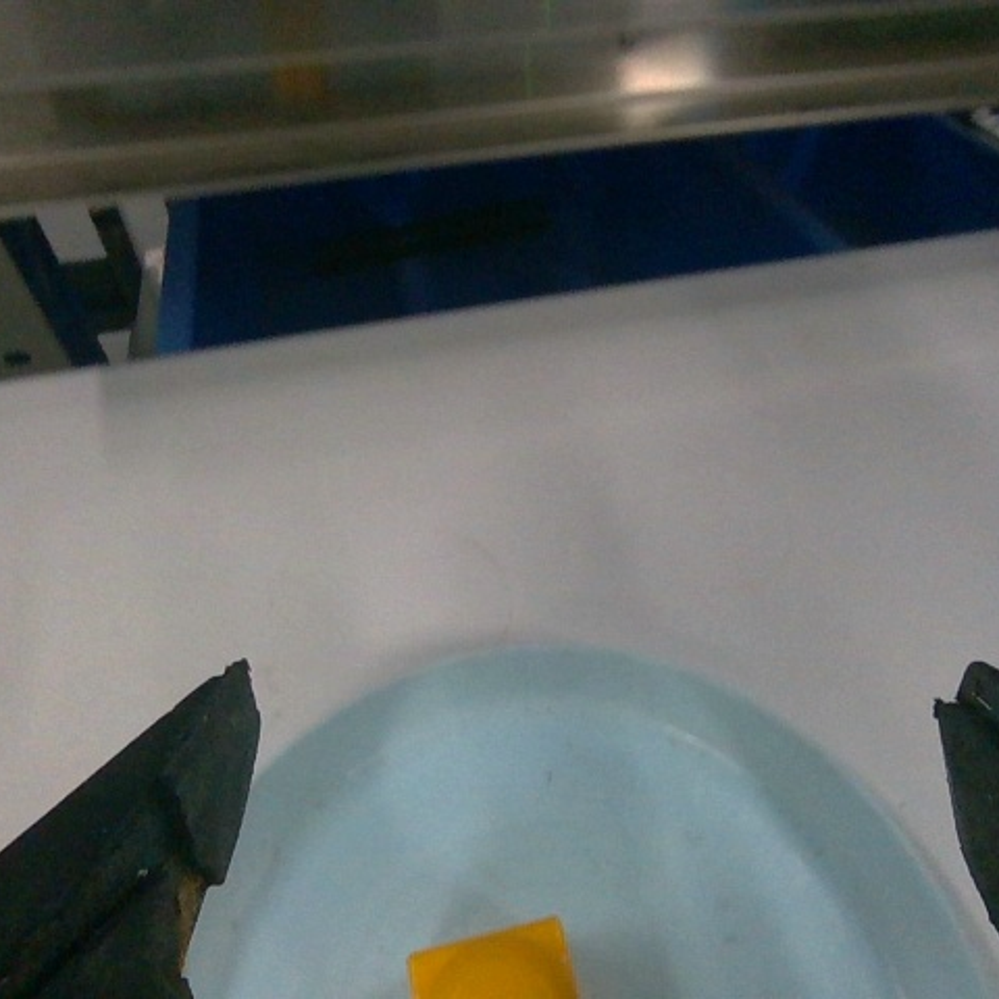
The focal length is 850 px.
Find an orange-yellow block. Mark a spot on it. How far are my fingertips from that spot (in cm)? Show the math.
Where the fingertips would meet: at (593, 708), depth ≈ 10.0 cm
Orange-yellow block: at (521, 962), depth ≈ 14.5 cm
Forward = object depth - fingertip depth = 14.5 - 10.0 = 4.5 cm
Right of the fingertips ≈ -0.9 cm
Down from the fingertips ≈ 5.4 cm
Total distance = √(forward² + right² + down²) = √(4.5² + (-0.9)² + 5.4²) = 7.1 cm
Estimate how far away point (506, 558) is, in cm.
26.1
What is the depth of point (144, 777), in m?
0.079
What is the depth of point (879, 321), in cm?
33.6
